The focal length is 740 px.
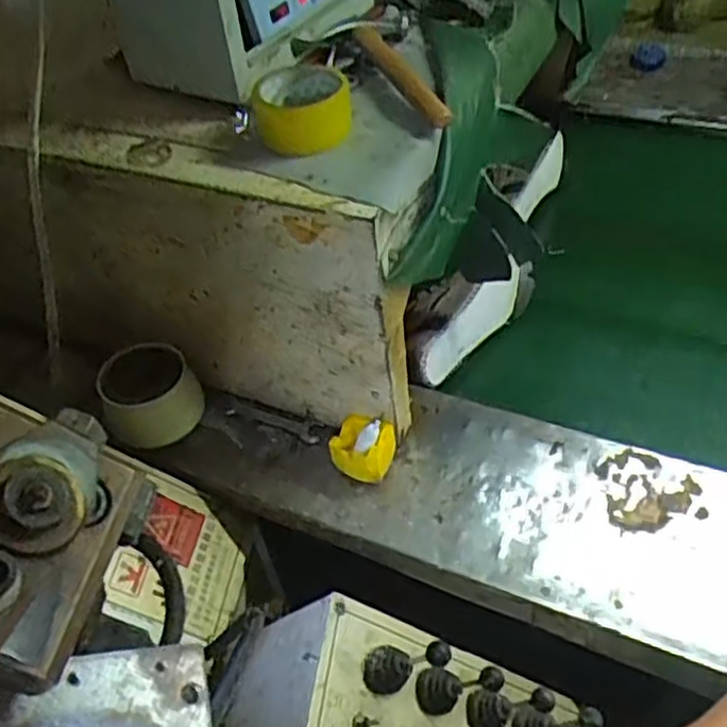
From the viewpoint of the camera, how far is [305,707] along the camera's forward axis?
2.035 feet

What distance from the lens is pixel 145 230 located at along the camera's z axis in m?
0.82

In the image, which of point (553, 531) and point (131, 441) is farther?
point (131, 441)

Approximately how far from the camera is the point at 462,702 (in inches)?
27.26

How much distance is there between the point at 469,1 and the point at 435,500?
2.021ft

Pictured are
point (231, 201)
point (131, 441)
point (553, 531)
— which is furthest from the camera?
point (131, 441)

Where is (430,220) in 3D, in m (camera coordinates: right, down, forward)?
(0.070, -0.148, 0.770)

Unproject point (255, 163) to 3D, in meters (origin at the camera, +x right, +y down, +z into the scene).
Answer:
(-0.110, -0.204, 0.756)

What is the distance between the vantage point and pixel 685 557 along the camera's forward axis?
793 millimetres

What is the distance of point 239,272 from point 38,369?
423mm

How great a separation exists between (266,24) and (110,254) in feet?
1.05

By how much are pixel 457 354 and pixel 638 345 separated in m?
0.26

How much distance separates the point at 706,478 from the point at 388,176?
486mm

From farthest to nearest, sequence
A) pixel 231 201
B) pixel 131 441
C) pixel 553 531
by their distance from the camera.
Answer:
pixel 131 441
pixel 553 531
pixel 231 201

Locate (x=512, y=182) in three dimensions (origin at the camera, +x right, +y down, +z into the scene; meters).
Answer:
(0.245, -0.297, 1.219)

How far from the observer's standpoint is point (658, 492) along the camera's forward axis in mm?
839

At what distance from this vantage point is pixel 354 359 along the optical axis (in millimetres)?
822

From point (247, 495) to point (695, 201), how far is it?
1007 mm

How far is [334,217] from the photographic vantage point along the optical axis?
0.69 meters

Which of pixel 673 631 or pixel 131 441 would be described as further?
pixel 131 441

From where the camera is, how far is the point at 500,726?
68.9 centimetres

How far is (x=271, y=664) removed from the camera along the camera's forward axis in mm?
703

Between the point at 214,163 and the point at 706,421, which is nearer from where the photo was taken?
the point at 214,163
